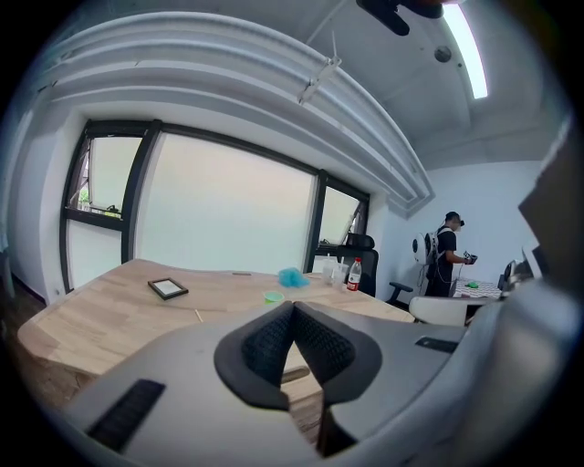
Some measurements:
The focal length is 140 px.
<question>Is pixel column 235, row 165 in excess of 300 cm from the lens?</question>
<answer>no</answer>
<question>Guess how far pixel column 306, row 279 is from the lens. Reply in plain English.</question>
<answer>Pixel column 306, row 279 sits about 80.7 cm away.</answer>
<question>Camera distance of pixel column 213, row 117? Reply in plain English.</question>
<answer>Its depth is about 71.9 cm.</answer>
<question>How far away does pixel column 236, row 181 sit from the point where this was shot? Reply in plain English.</question>
<answer>110.1 cm, roughly.</answer>
<question>What's the as-the-crow-flies distance from pixel column 363, row 228 to pixel column 213, row 117? Reply in plain English.</question>
<answer>207.7 cm or so.</answer>
<question>Give me the range from the camera to pixel column 182, row 166. Reply in plain English.</question>
<answer>87.9 cm.</answer>
<question>Distance of pixel column 182, row 166 relative to pixel column 337, row 193? Reply in plain English.</question>
<answer>It comes to 172.4 cm.</answer>
